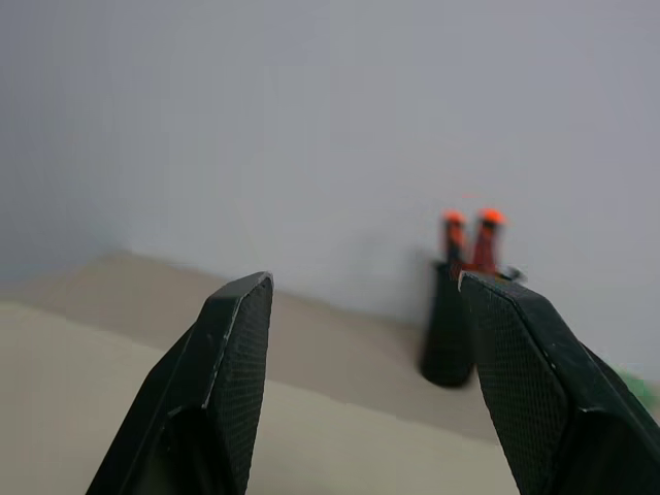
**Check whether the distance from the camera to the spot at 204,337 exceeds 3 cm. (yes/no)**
yes

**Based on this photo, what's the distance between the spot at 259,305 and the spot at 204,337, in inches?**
0.8 in

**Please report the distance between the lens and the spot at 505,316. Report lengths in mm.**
77 mm

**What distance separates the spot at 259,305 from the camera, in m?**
0.089 m

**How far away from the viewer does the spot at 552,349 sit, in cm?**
6.5 cm

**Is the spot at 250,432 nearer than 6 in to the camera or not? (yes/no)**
yes

